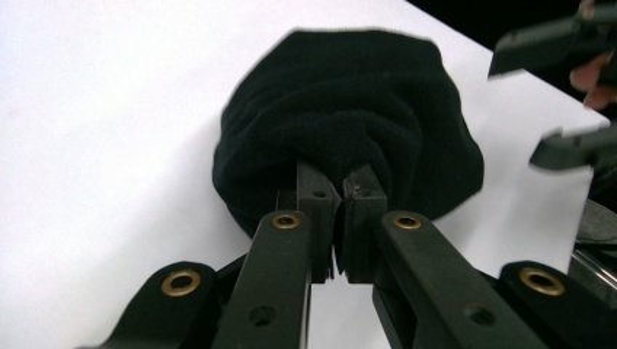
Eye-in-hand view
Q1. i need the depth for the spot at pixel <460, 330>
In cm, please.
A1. 4.7cm.

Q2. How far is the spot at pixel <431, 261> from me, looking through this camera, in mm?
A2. 63mm.

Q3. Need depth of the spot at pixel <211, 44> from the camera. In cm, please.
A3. 28.7cm.

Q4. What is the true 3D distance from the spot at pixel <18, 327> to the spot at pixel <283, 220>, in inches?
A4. 6.4in.

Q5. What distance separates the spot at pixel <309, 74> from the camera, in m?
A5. 0.150m.

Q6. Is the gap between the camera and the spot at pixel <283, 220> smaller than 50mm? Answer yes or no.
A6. No.

